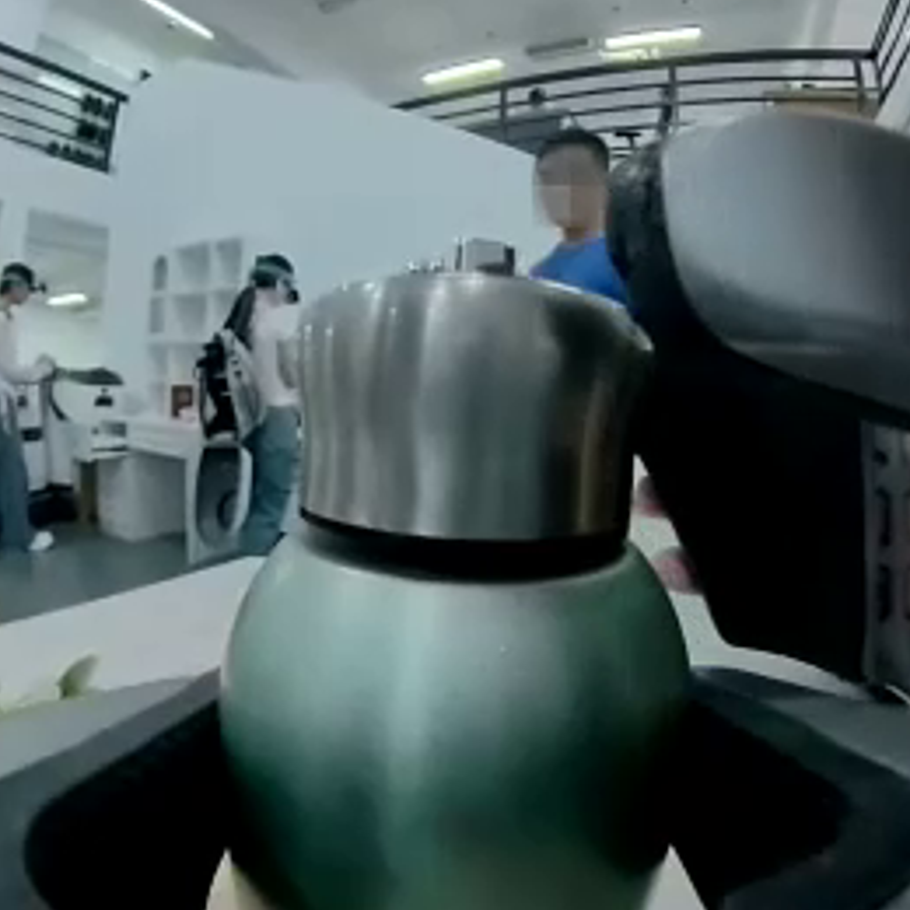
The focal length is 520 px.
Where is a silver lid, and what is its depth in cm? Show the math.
Pixel: (463, 397)
Edges: (474, 274), (474, 540)
Size in pixels = 540 - 274 = 266 px
True size ~ 6.0 cm
Distance from the camera = focal length * true size / size in pixels = 520 * 6.0 / 266 = 11.7 cm
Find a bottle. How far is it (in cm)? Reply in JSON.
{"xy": [456, 659], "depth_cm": 11.3}
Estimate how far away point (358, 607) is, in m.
0.112
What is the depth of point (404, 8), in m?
5.897
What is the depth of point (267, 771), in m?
0.122
